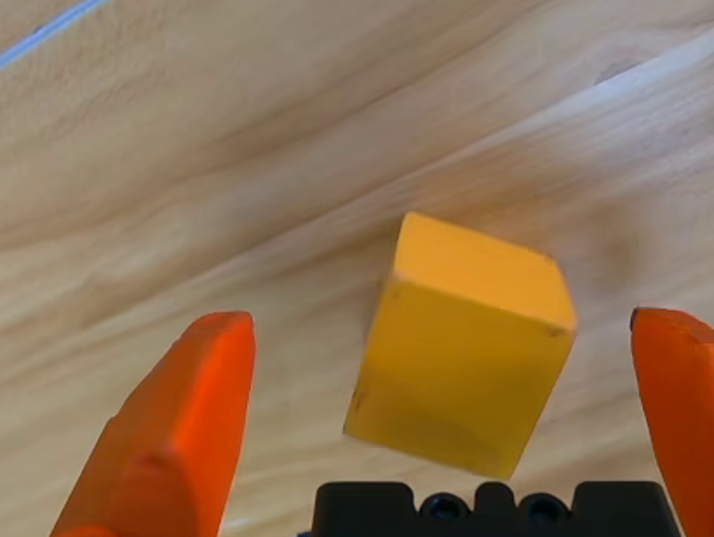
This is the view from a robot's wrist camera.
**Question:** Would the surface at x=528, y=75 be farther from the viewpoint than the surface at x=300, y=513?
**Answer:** no

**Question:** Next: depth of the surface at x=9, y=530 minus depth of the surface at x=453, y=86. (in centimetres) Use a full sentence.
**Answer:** The depth of the surface at x=9, y=530 minus the depth of the surface at x=453, y=86 comes out to 7.7 centimeters.

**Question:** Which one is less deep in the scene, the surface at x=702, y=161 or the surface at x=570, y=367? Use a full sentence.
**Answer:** In the depth comparison of the surface at x=702, y=161 and the surface at x=570, y=367, the closer one is the surface at x=702, y=161.

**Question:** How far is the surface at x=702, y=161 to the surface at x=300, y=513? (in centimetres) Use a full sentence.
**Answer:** Measured point to point, the surface at x=702, y=161 and the surface at x=300, y=513 are 15.0 centimeters apart.

